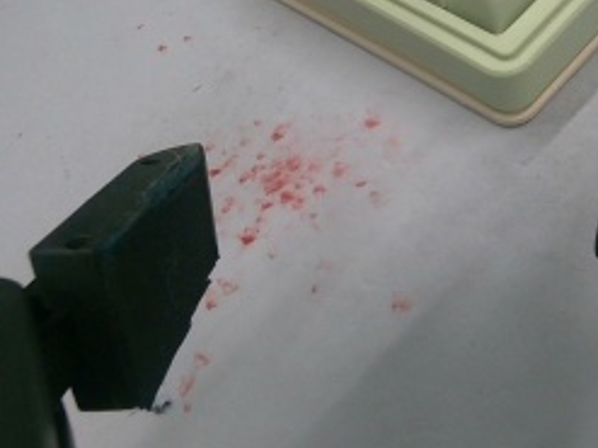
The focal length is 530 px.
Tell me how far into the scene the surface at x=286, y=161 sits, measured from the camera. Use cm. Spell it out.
Seventeen centimetres

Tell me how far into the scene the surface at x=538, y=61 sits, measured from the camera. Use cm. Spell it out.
Twelve centimetres

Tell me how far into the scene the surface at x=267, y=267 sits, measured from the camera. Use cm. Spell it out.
Fifteen centimetres

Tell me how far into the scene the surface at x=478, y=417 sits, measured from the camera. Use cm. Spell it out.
Eleven centimetres

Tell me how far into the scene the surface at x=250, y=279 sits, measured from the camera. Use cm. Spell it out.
Fifteen centimetres

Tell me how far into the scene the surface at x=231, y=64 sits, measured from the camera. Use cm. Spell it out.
Twenty centimetres

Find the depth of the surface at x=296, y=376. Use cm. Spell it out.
Thirteen centimetres

